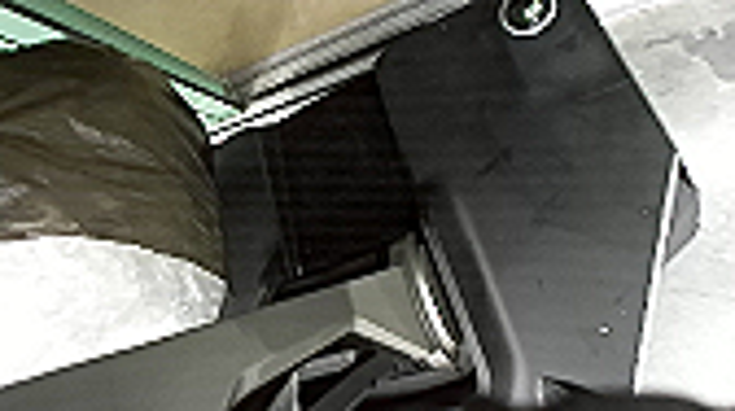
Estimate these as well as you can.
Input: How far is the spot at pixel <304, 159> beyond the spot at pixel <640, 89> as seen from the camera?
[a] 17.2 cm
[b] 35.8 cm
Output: [a]
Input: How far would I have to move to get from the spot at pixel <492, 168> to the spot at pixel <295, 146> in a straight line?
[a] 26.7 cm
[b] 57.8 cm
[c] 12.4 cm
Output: [a]
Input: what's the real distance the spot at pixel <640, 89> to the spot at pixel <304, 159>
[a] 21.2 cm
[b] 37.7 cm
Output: [b]
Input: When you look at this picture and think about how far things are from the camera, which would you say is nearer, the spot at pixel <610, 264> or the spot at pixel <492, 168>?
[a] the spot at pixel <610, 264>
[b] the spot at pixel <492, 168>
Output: [a]
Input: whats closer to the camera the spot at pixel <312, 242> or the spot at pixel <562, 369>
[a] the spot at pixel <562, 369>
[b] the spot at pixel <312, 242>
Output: [a]
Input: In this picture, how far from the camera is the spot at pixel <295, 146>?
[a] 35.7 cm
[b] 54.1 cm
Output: [b]
